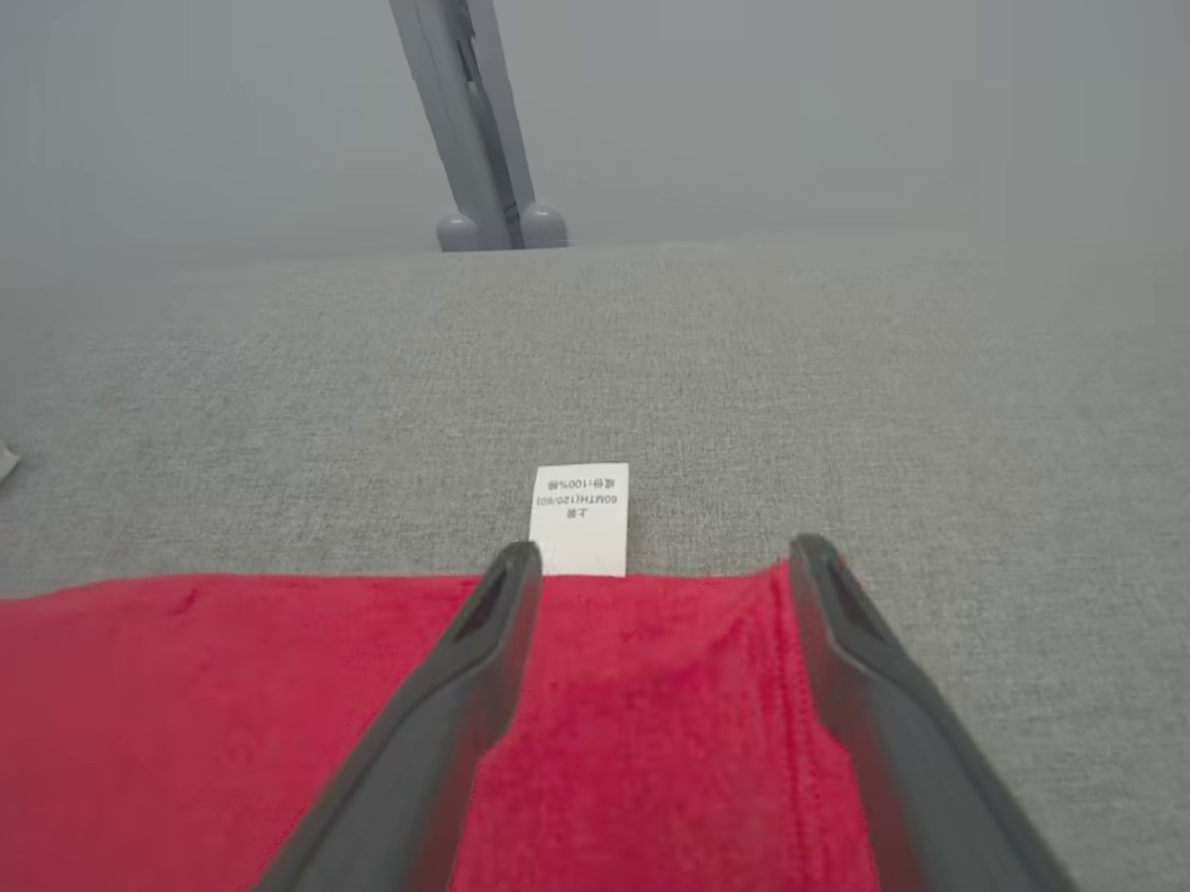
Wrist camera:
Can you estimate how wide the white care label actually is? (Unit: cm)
2.5 cm.

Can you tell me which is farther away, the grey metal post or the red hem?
The grey metal post.

